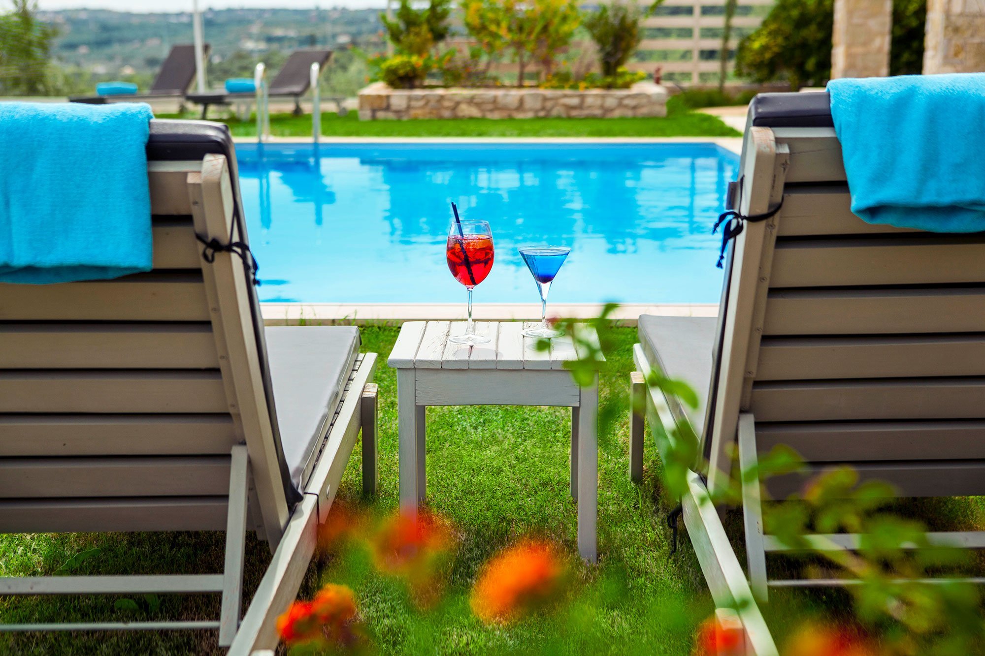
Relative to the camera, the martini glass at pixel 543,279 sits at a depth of 2.2 metres.
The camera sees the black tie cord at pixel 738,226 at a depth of 1.9 metres.
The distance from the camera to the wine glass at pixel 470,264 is 2.2 metres.
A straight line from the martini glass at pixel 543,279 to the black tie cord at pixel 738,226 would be 0.4 metres long.
